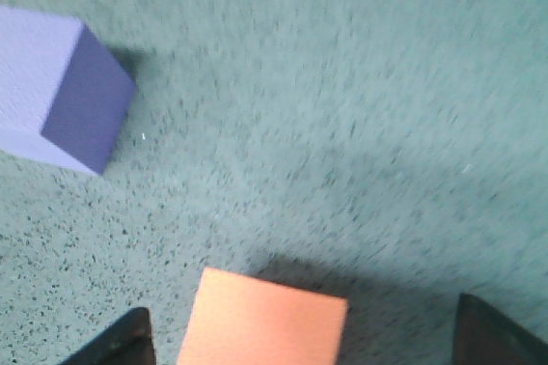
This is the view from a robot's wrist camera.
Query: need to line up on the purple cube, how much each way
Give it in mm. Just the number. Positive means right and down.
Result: -113, -42
